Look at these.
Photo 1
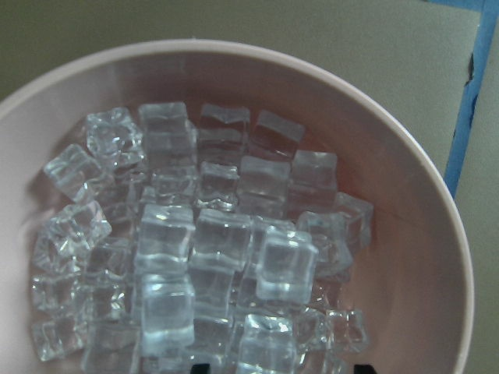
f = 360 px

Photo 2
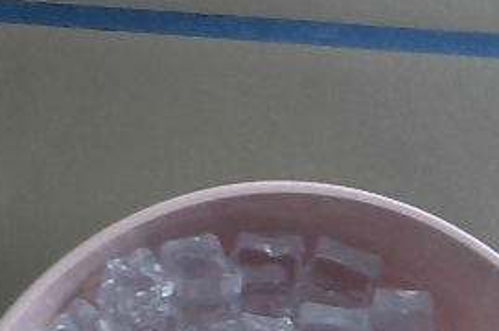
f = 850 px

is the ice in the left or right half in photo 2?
right
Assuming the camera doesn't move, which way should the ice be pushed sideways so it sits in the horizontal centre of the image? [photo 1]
right
